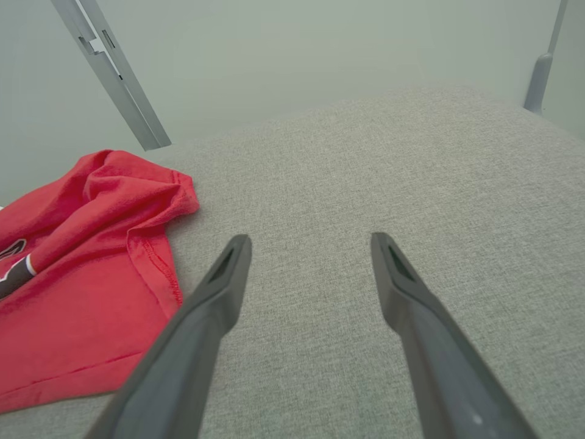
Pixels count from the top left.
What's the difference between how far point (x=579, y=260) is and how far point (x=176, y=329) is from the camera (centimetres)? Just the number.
11.3
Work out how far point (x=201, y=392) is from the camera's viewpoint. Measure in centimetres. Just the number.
6.4
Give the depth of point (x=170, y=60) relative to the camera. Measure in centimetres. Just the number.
64.2
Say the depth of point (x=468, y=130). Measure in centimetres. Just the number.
30.3
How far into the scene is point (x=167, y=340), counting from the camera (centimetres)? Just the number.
6.5
